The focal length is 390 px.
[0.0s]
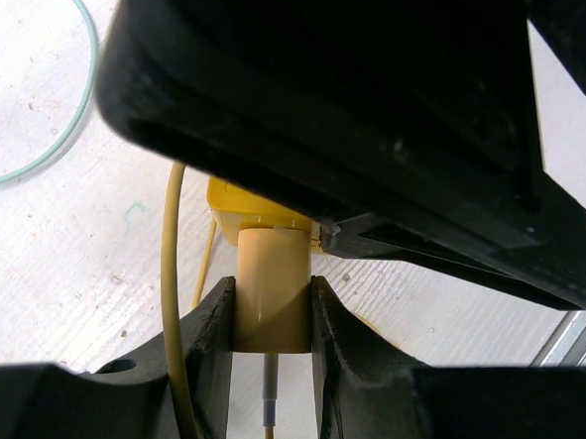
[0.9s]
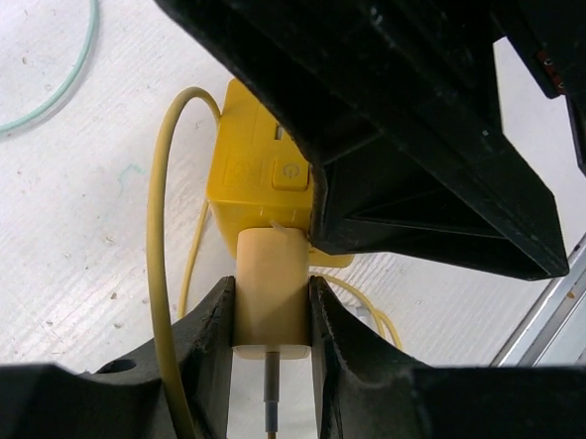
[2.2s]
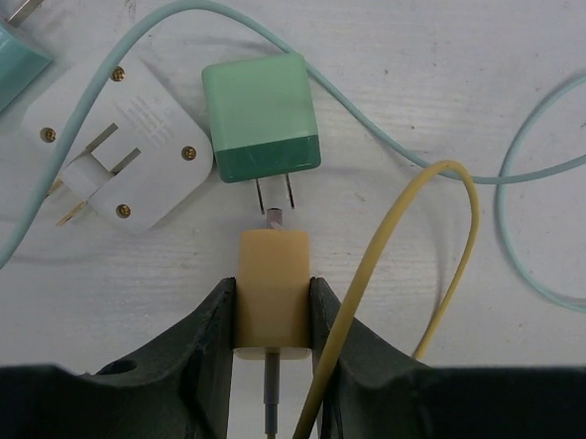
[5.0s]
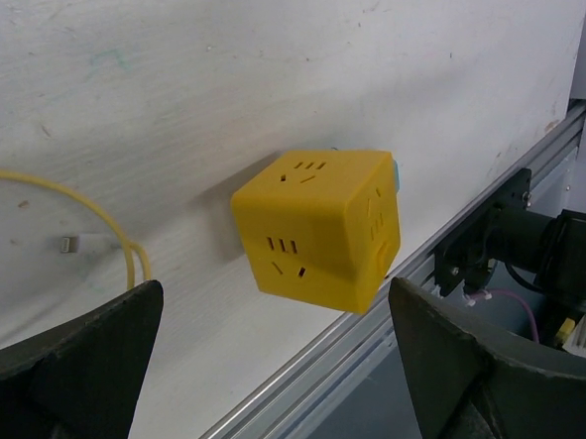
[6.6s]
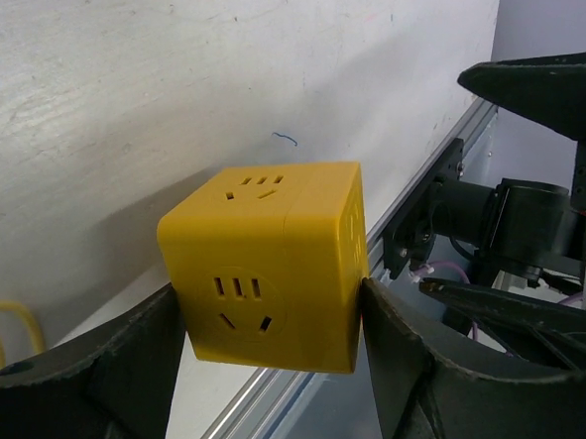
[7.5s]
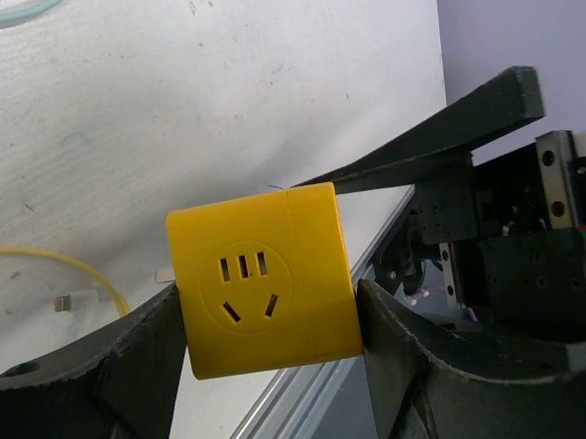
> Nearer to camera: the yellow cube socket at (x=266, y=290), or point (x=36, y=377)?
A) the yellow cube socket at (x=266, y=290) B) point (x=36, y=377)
B)
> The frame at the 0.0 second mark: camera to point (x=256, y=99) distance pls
1.1 inches
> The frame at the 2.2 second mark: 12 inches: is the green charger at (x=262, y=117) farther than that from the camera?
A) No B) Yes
A)
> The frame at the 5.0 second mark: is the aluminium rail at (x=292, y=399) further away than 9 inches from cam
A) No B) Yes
B)
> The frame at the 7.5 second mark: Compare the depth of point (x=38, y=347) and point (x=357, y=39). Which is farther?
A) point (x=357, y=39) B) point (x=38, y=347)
A)
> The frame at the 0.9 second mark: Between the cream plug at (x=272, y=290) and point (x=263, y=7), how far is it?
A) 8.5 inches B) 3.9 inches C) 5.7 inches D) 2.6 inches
B)
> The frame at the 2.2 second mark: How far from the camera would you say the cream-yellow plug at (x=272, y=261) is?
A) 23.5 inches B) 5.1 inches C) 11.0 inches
B)
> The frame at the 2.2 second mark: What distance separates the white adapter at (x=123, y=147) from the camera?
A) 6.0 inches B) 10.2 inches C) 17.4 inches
A)
